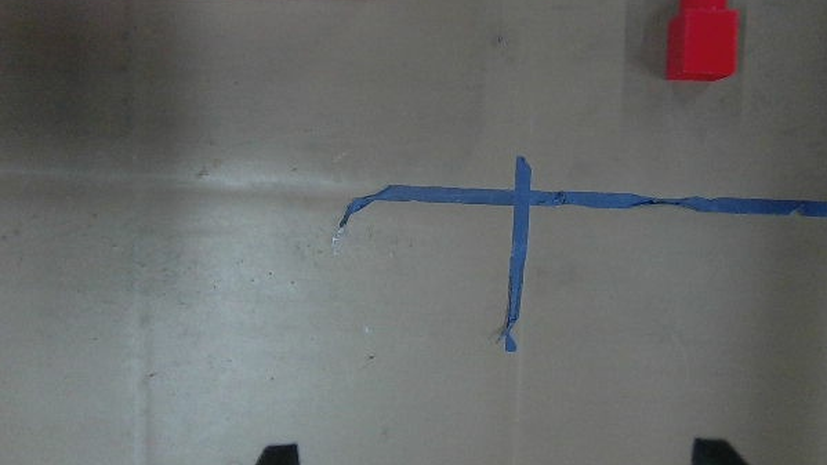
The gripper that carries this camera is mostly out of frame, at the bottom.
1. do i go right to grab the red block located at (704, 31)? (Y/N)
Y
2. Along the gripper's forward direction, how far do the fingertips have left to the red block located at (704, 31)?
Estimated 0.225 meters.
